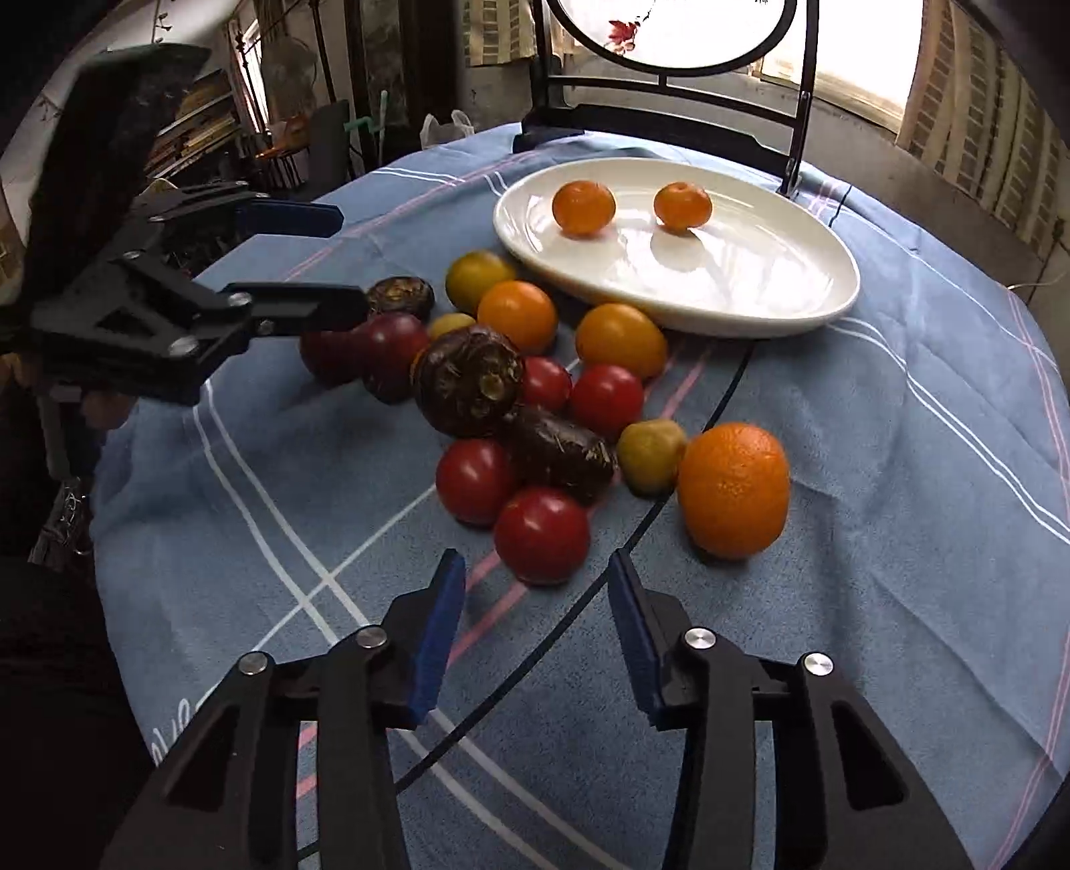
How far off is the white bag @ x=436, y=134 from whoever took this picture? 101.8 cm
The small red tomato @ x=540, y=533 — how wide is it in reality? 2.9 cm
Which one's nearer, the large orange @ x=733, y=484 or the white plate @ x=763, y=270? The large orange
